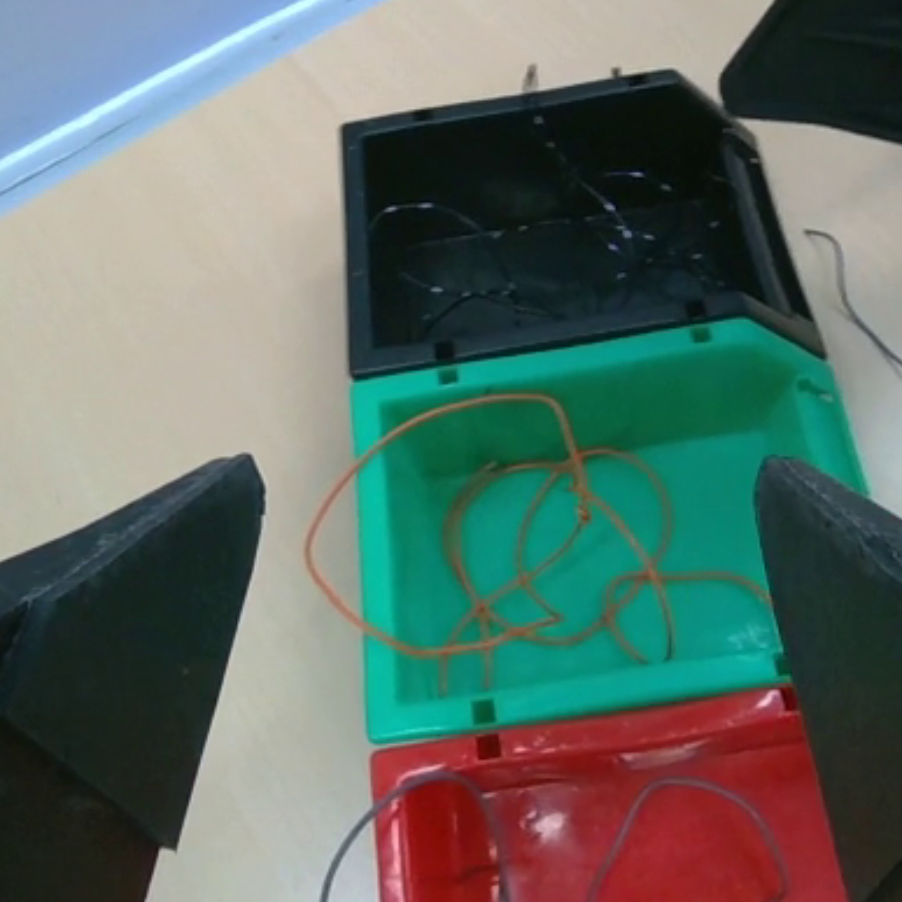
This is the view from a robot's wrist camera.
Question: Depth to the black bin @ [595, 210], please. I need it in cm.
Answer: About 42.0 centimeters.

